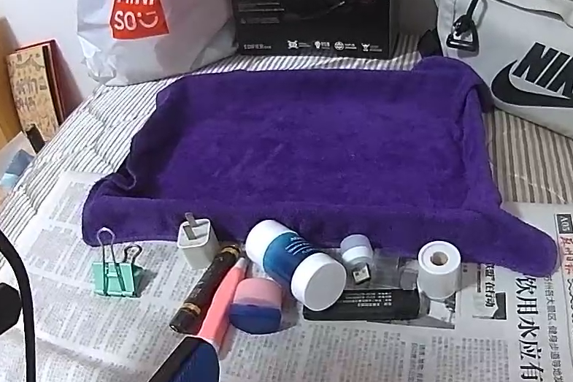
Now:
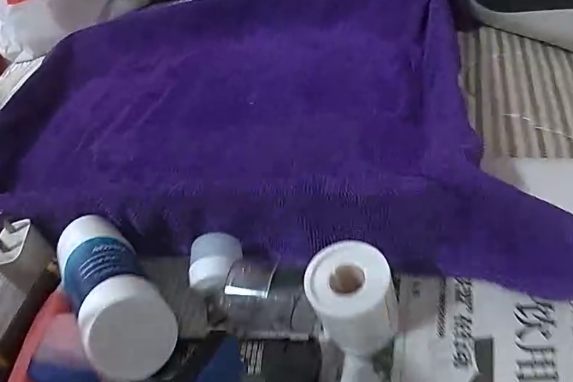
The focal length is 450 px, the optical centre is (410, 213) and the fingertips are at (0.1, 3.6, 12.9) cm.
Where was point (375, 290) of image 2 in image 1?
[453, 264]
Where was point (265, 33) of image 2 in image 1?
[348, 102]
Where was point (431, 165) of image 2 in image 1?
[471, 203]
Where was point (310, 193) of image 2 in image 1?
[403, 216]
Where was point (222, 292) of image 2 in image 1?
[367, 265]
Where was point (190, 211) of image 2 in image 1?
[318, 222]
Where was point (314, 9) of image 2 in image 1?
[384, 89]
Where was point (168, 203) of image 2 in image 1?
[305, 217]
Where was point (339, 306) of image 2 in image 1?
[437, 270]
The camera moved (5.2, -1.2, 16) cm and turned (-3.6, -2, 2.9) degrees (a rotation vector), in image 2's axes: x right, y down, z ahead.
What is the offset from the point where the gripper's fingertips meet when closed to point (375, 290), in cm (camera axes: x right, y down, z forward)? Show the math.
Same point in image 1: (453, 264)
Lens distortion: small
Without the rotation = (453, 264) rotated by (3.6, 2, -2.9) degrees = (470, 233)
Shift in x = 470 - 375 = 95 px
Pixels from centre = 470 - 410 = 60 px
Depth = (focal length · move right - pixels from centre · move ahead) / shift = (450 · 5.2 - 60 · 16) / 95 = (2340 - 960) / 95 = 1380 / 95 = 14.5 cm
Right of the camera = (x - centre x) · depth / focal length = (375 - 410) · 14.5 / 450 = -1.1 cm
Down from the camera = (y - centre y) · depth / focal length = (290 - 213) · 14.5 / 450 = 2.5 cm
Offset = (right, down, depth) - fingertips = (-1.1, 2.5, 14.5) - (0.1, 3.6, 12.9) = (-1.2, -1.1, 1.6) cm
Would closing now pinch that exact spot? no
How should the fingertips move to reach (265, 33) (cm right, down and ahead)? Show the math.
Same point in image 1: (348, 102)
Lens distortion: too large to triangulate
Estimated depth ≈ 30.1 cm
Right of the camera ≈ -10.7 cm
Down from the camera ≈ -13.3 cm
Offset = (right, down, depth) - fingertips = (-10.7, -13.3, 30.1) - (0.1, 3.6, 12.9) = (-10.8, -16.9, 17.2) cm
Would closing now pinch that exact spot? no
